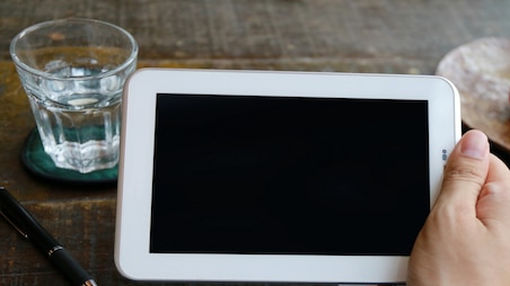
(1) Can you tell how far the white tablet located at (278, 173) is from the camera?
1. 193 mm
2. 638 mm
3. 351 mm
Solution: 2
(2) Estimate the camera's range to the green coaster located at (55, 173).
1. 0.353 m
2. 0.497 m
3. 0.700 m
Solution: 3
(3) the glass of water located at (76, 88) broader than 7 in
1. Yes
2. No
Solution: 2
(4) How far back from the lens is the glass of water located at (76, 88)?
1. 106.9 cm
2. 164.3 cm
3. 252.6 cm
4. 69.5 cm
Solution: 4
